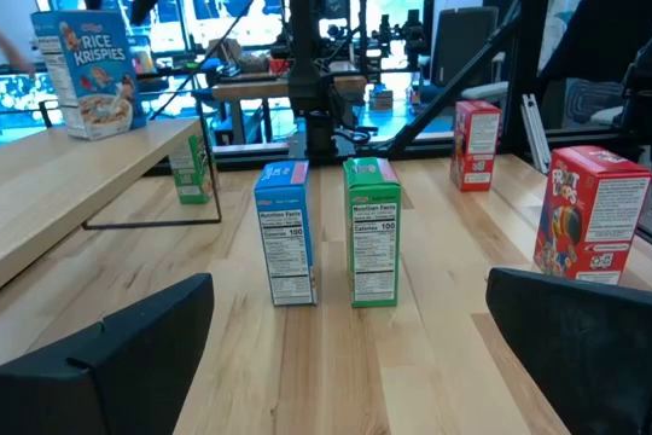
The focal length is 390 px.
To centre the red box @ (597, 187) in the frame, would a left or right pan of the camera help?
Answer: right
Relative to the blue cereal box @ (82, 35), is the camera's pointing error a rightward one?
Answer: yes
